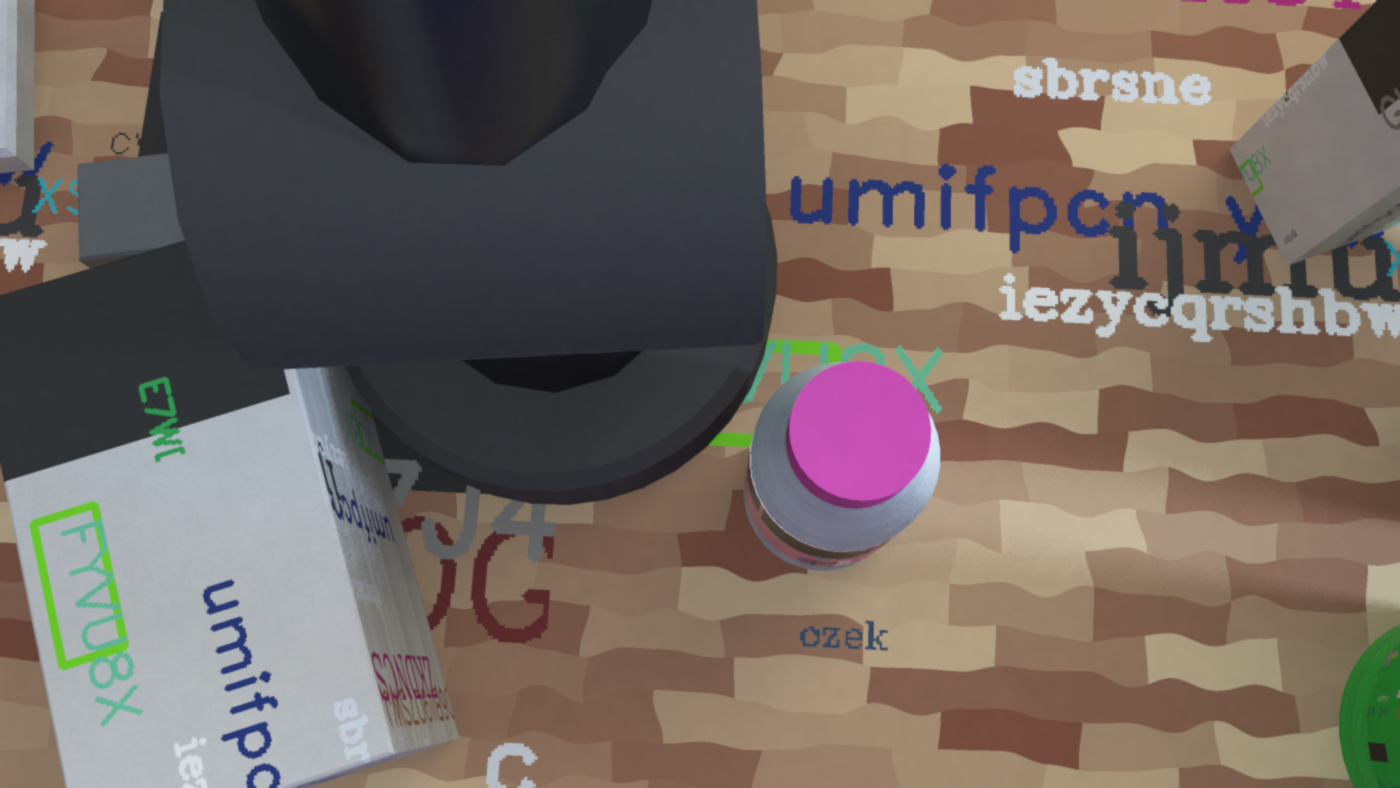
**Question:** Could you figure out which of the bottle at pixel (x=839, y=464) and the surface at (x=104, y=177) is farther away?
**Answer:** the surface at (x=104, y=177)

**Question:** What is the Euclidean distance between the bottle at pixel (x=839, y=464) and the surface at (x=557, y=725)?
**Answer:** 5 in

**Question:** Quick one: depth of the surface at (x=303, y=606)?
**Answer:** 11 in

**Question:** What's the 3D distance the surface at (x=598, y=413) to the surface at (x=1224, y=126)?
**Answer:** 8 in

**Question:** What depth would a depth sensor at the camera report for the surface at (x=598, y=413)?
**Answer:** 13 in

